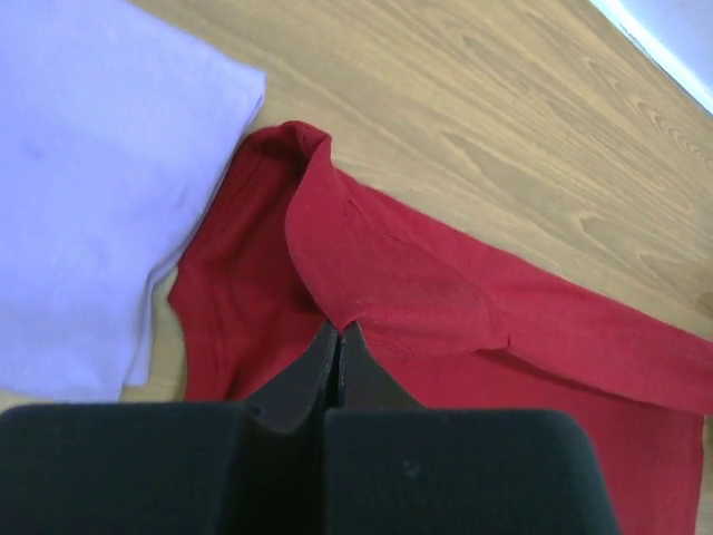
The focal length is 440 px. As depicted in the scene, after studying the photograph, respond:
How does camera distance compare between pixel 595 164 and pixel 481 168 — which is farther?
pixel 595 164

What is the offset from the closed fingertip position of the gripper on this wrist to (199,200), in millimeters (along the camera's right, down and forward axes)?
(-88, -62, 110)

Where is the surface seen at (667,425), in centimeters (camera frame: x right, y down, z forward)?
(36.0, 17.8, 50.3)

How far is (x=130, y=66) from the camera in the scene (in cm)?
24.2

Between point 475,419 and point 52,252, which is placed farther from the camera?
point 52,252

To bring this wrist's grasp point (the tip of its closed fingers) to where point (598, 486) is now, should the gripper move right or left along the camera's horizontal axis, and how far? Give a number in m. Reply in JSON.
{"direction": "right", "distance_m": 0.023}

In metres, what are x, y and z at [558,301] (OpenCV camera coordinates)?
(0.180, 0.026, 0.392)

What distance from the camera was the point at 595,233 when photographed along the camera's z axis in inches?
18.19

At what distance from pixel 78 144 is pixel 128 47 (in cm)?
6.2

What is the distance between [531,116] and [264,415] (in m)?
0.433

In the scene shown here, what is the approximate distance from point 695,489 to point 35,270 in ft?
2.304

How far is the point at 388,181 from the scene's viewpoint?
34.7 centimetres

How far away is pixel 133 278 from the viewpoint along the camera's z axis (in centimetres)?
23.3

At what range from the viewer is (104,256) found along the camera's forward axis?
0.748 ft

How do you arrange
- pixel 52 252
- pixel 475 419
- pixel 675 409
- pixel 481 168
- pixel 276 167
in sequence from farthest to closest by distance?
pixel 675 409 > pixel 481 168 > pixel 276 167 > pixel 52 252 > pixel 475 419

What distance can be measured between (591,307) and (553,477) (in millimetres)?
427

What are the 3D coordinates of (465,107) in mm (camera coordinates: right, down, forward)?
(94, -146, 384)

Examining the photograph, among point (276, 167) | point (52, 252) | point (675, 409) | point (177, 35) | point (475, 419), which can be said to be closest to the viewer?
point (475, 419)

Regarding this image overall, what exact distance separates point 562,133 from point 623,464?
35.9cm

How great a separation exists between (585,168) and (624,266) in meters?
0.121

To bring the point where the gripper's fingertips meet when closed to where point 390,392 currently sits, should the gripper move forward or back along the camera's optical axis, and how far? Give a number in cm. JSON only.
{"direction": "back", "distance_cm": 6.5}

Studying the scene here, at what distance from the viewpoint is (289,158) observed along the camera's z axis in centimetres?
29.9

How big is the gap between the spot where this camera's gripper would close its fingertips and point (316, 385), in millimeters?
61

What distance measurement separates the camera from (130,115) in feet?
0.797

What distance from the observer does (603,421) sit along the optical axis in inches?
17.64

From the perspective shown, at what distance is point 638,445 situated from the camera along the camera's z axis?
48.0cm
